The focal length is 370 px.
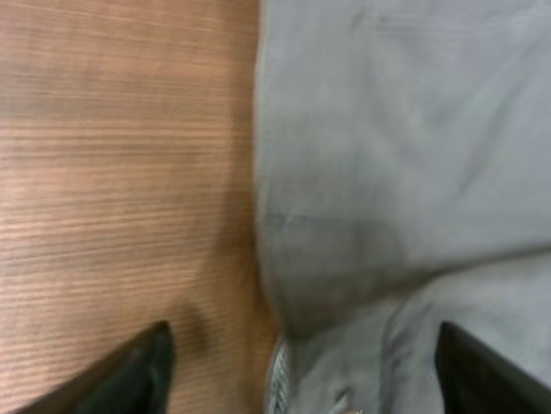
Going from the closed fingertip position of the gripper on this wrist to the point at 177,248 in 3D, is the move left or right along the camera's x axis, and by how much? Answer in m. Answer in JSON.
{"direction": "left", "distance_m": 0.038}

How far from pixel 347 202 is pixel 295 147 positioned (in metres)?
0.03

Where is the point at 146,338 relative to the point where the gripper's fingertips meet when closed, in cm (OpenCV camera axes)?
(-3.6, -0.5, -1.1)

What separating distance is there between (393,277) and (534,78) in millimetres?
126

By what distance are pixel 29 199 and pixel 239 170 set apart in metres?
0.06

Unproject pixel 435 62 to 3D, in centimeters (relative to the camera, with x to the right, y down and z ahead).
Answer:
(6.8, -6.1, 15.2)

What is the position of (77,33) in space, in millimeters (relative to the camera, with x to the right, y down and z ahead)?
(-56, -49, 110)

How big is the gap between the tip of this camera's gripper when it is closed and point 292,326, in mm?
34

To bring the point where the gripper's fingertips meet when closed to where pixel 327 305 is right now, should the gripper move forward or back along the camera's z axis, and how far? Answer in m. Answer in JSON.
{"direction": "forward", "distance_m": 0.035}

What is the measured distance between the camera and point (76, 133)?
0.11 metres

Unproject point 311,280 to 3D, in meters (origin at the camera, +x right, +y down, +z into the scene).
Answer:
(0.013, 0.025, 0.129)

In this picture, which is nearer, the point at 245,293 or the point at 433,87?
the point at 245,293

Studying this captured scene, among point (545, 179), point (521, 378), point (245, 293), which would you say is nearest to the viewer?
point (521, 378)

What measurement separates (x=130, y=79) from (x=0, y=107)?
0.03 m

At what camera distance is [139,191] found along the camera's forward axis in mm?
114

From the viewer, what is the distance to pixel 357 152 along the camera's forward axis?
0.450 ft

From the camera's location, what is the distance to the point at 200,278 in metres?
0.12

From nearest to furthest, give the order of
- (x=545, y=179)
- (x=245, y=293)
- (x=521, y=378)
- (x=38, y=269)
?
(x=521, y=378), (x=38, y=269), (x=245, y=293), (x=545, y=179)

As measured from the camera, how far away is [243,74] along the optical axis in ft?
0.42

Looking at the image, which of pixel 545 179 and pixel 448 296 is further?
pixel 545 179

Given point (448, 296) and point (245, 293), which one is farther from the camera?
point (448, 296)

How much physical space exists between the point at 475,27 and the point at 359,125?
0.08m

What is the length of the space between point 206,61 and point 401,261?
100 mm

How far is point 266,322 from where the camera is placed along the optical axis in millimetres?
127

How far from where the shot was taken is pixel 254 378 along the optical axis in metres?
0.12

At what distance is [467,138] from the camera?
15.6cm

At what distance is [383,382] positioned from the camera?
5.25 inches
